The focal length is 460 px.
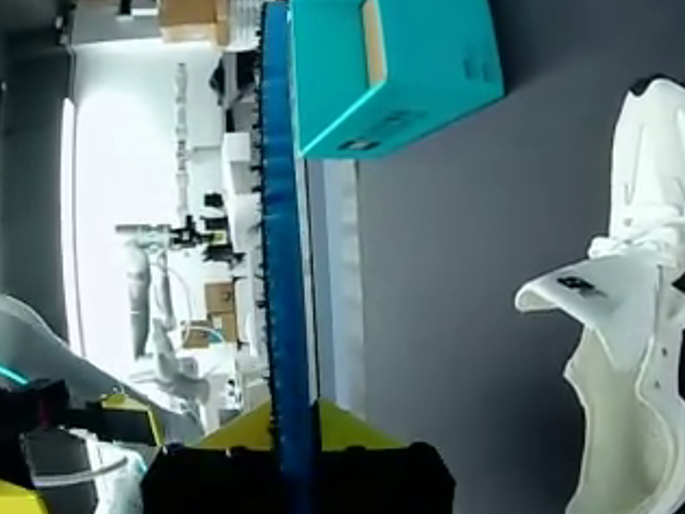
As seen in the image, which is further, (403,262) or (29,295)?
(29,295)

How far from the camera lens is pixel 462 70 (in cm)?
41.6

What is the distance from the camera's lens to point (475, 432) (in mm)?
532

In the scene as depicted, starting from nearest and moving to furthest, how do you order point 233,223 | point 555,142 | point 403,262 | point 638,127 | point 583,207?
point 638,127 < point 583,207 < point 555,142 < point 403,262 < point 233,223

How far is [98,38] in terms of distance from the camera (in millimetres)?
4046

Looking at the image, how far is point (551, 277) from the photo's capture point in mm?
194

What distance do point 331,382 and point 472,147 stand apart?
3.114 ft

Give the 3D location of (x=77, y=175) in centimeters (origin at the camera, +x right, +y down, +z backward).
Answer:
(-275.5, -83.4, -413.6)

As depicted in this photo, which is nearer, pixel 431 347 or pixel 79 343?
pixel 431 347

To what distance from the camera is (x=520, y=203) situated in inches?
17.20

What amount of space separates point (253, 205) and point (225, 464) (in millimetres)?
1980

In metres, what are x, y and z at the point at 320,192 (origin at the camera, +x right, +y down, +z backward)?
(-0.057, -0.170, -1.204)

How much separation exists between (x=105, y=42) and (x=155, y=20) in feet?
1.982

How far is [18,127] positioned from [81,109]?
755 mm

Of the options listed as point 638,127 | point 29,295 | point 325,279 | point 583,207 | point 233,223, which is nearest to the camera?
point 638,127

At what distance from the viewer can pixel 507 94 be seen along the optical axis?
432mm

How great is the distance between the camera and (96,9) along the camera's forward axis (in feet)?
13.133

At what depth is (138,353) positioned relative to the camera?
56.93 inches

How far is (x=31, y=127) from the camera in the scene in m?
3.890

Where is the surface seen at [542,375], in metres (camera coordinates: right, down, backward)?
(0.201, 0.119, -0.415)

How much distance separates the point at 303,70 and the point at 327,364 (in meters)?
0.845

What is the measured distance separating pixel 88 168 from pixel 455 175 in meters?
4.624

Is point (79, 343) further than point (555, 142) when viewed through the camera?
Yes
